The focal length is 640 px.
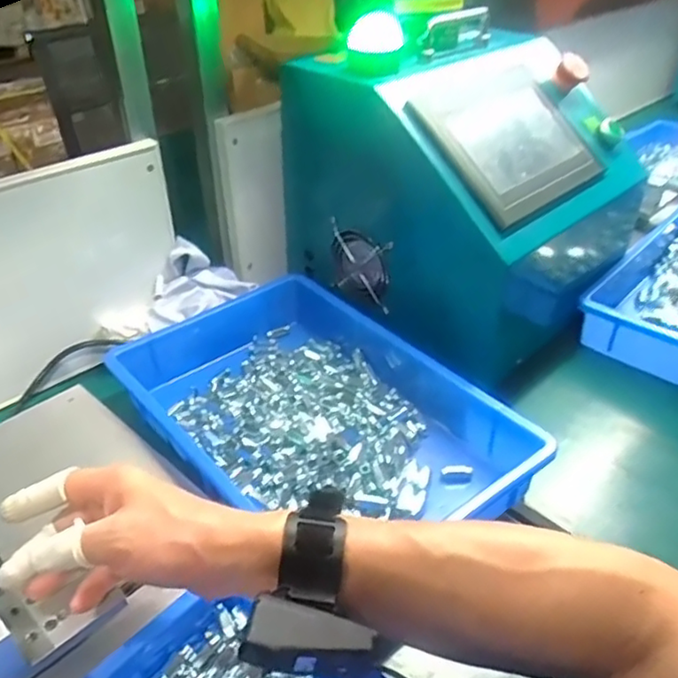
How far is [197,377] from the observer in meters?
0.69

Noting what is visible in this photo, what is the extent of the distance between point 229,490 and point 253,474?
0.05 m

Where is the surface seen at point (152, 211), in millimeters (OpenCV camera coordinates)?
(-197, -135, 680)

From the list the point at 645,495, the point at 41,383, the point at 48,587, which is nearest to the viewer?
the point at 48,587

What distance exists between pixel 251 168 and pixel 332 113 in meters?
0.13

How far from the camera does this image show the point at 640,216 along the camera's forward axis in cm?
83.0

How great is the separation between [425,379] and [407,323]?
94 millimetres

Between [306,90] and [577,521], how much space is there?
1.570ft

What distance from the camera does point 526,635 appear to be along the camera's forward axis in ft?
1.11

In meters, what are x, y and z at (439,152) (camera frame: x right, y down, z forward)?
(0.088, -0.163, 0.570)

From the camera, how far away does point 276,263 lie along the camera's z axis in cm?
80.6

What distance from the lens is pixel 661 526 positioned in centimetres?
53.9

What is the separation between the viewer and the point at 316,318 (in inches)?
29.23

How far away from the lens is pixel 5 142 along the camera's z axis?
2.15 m

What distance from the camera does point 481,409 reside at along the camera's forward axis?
1.867 ft

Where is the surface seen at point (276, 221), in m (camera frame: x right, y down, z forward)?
(-0.075, -0.142, 0.779)

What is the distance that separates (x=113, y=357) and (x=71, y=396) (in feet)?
0.20

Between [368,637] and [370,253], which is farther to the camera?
[370,253]

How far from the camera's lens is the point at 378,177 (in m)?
0.63

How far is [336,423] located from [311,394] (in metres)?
0.06

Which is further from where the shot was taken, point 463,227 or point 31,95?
point 31,95

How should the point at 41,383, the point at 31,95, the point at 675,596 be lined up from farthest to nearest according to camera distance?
1. the point at 31,95
2. the point at 41,383
3. the point at 675,596

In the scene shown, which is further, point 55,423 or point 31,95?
point 31,95
